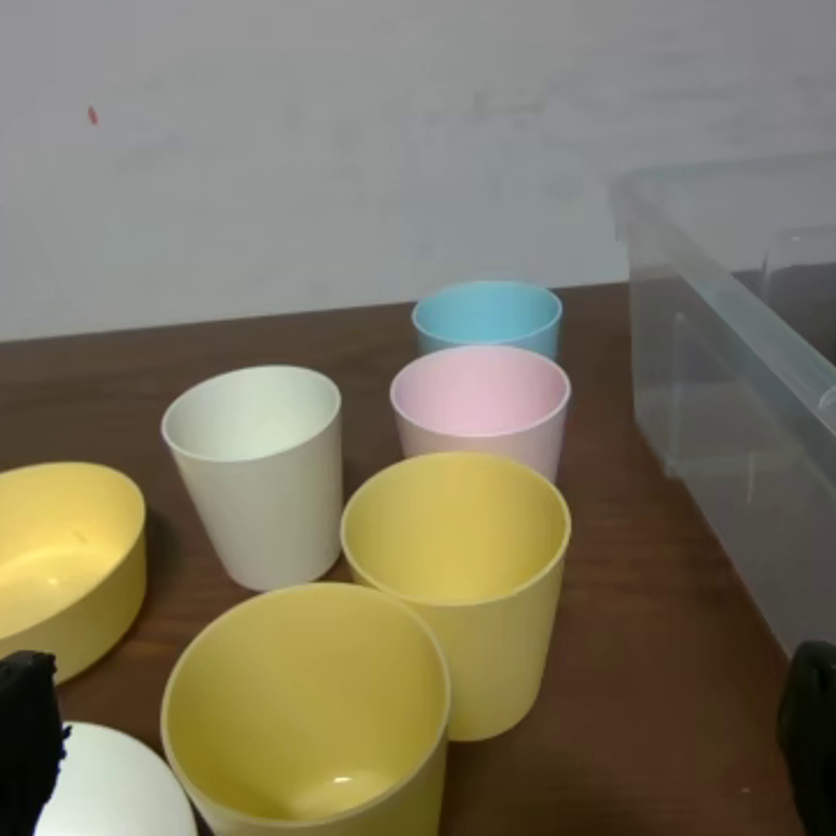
Prompt: How far away from the fingertips is the pink cup near 479,395?
Response: 0.268m

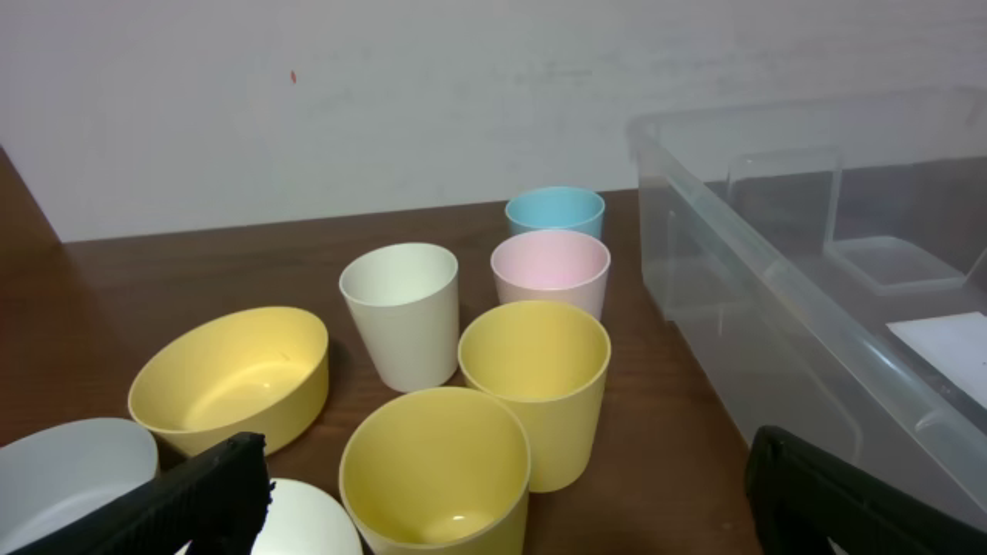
Prompt: How far away from the fingertips is the pink cup near 549,262?
Response: 0.267m

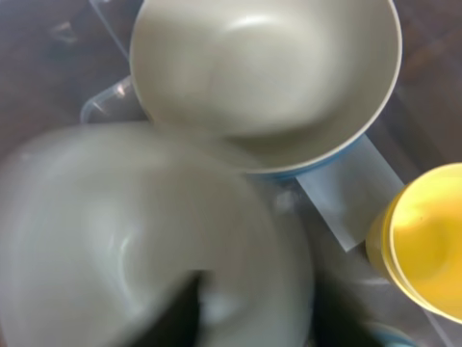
Prompt: How far away from the fingertips is the white bowl near 264,73?
Response: 0.204m

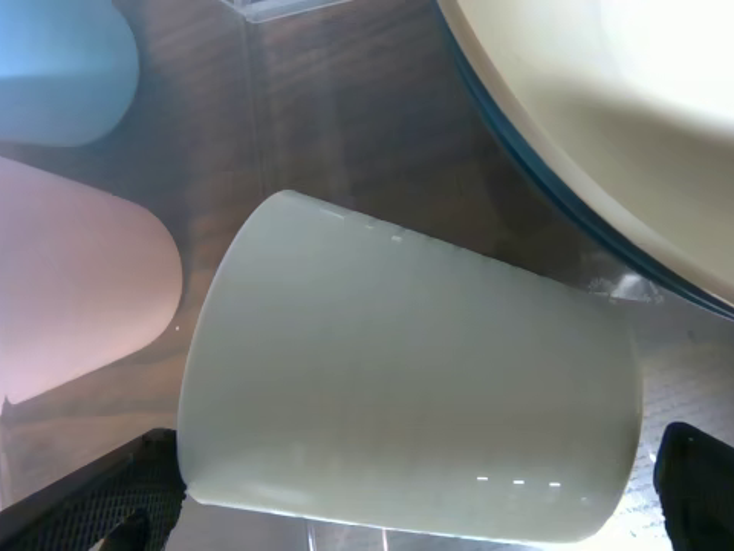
Prompt: How far away from the fingertips is the cup near 410,391?
Response: 0.018m

